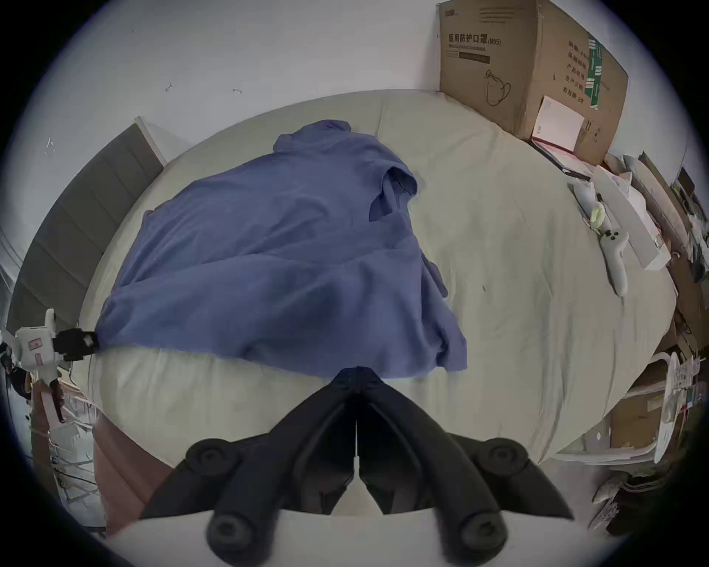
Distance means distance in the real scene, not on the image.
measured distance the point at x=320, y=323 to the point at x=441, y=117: 0.591 m.
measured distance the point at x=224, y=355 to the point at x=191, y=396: 0.068 m.
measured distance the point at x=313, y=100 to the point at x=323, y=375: 1.000 m.
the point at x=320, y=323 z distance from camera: 0.154 m.
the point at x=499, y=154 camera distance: 0.297 m.
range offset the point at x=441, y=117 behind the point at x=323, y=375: 0.258 m.
